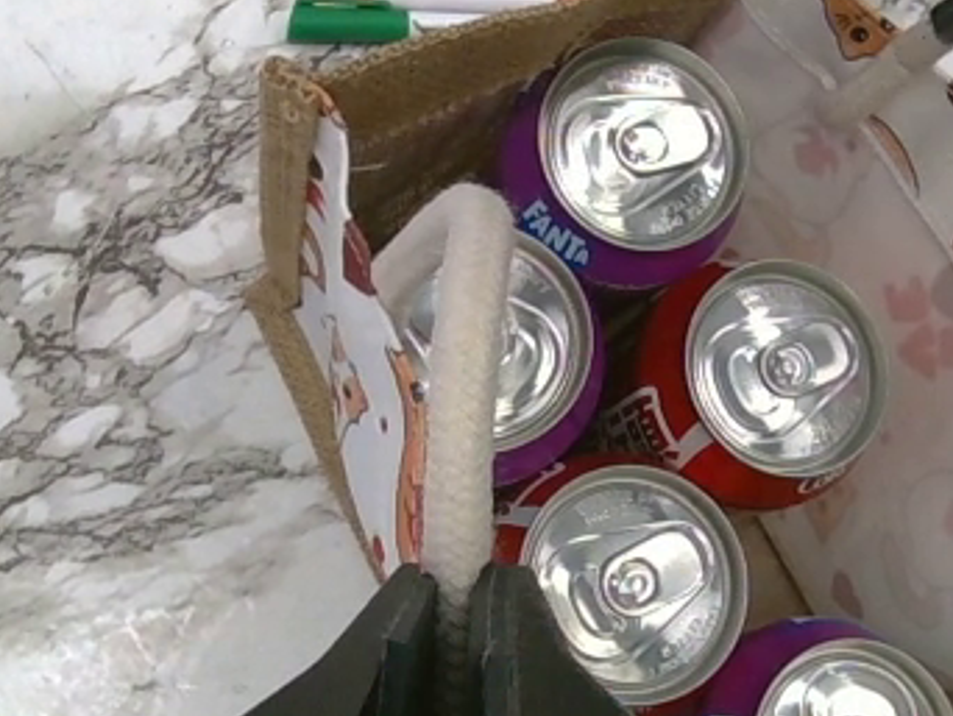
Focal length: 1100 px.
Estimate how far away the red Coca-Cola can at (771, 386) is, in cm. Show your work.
Physical size ~ 6.2 cm
Endpoints: (645, 324), (872, 437)
Size in pixels = sqrt((872 - 645)**2 + (437 - 324)**2) = 254 px
Distance from the camera = focal length * physical size / size in pixels = 1100 * 6.2 / 254 = 26.9 cm
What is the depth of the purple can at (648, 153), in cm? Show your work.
Physical size ~ 6.3 cm
Endpoints: (533, 236), (732, 93)
Size in pixels = sqrt((732 - 533)**2 + (236 - 93)**2) = 245 px
Distance from the camera = focal length * physical size / size in pixels = 1100 * 6.3 / 245 = 28.3 cm
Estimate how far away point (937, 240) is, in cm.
26.9
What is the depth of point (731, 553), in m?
0.250
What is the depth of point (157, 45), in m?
0.367
